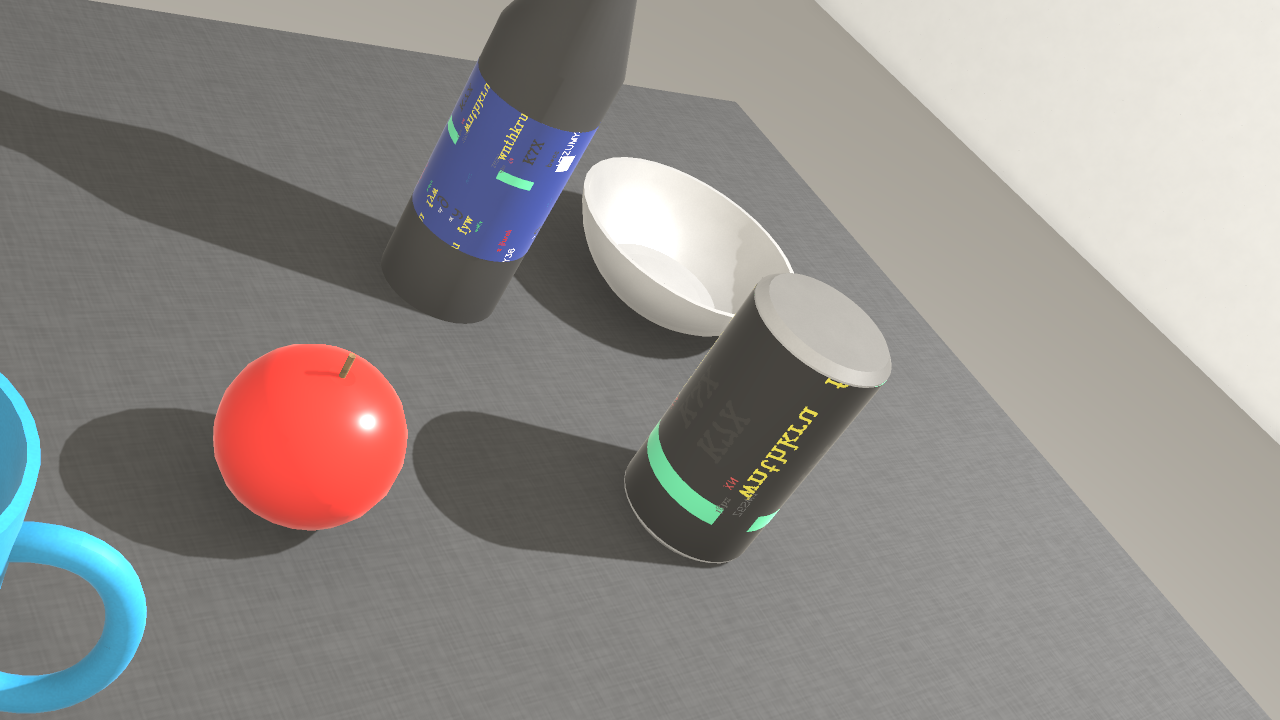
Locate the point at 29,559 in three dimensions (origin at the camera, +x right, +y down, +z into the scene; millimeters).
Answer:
(-147, 48, 310)

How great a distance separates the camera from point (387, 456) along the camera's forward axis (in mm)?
452

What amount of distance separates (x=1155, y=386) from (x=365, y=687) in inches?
125.79

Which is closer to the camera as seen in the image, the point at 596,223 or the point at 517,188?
the point at 517,188

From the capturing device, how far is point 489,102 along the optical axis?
54.7 centimetres

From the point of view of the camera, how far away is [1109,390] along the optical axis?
10.286ft

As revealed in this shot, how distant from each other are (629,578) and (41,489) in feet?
0.755

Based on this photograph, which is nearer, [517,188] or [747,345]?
[747,345]

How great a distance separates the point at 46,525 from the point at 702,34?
3.385m

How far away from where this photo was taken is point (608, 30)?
531 millimetres

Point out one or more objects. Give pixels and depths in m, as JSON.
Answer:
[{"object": "bowl", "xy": [674, 244], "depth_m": 0.753}]

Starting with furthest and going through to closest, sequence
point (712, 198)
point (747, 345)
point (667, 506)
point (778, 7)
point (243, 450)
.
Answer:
point (778, 7), point (712, 198), point (667, 506), point (747, 345), point (243, 450)

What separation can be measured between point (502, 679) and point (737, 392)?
0.480 feet

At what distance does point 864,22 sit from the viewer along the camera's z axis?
4.193 meters

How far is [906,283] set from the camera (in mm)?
3006

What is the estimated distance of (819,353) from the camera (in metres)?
0.502

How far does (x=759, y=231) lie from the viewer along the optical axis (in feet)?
2.454

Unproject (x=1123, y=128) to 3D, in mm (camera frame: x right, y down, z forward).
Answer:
(1369, -655, 3643)
